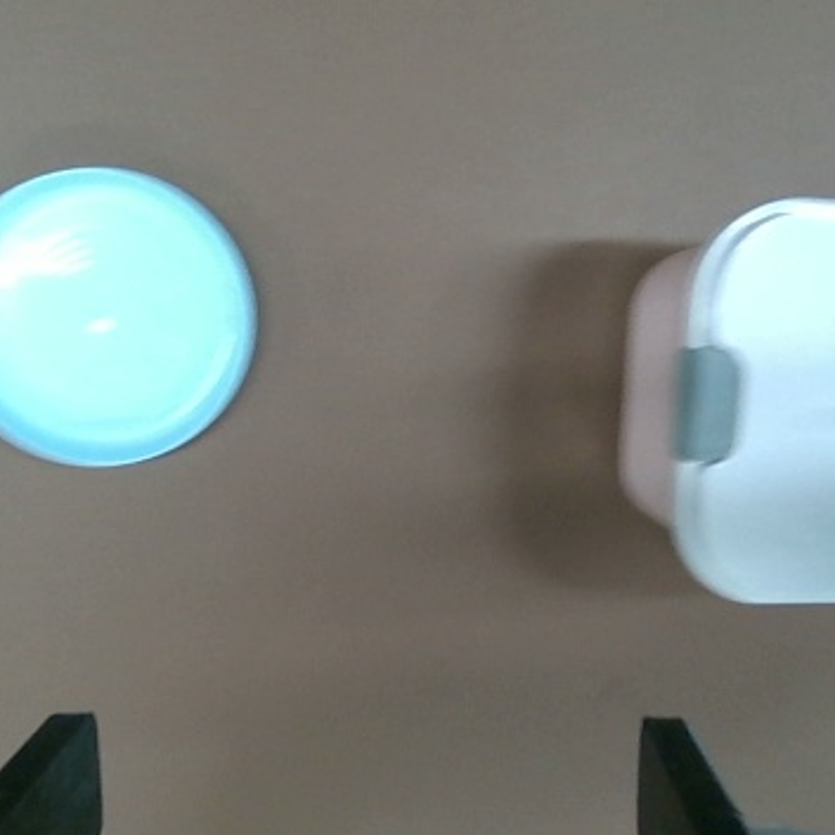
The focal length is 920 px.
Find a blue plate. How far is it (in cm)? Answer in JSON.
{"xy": [95, 299], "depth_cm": 58.1}
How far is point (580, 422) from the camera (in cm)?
66.9
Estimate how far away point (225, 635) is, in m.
0.63
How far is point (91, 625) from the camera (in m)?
0.61
